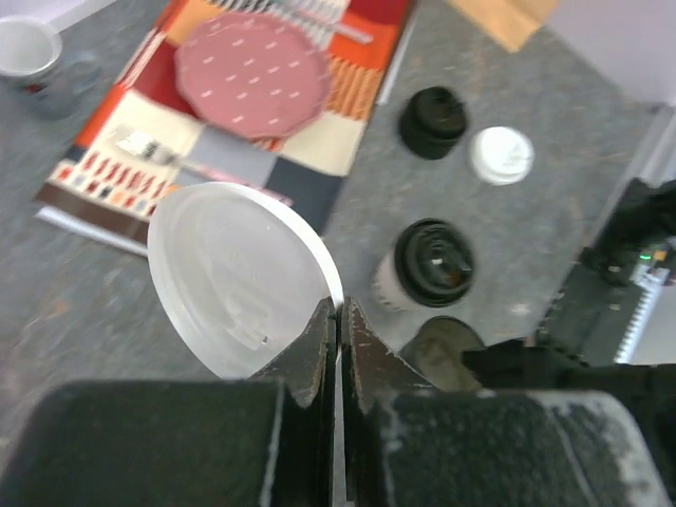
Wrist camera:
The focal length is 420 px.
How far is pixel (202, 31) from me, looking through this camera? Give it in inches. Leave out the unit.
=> 21.0
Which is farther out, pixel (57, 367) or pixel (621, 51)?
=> pixel (621, 51)
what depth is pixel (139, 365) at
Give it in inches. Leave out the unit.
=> 16.5
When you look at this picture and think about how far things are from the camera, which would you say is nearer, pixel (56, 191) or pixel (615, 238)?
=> pixel (56, 191)
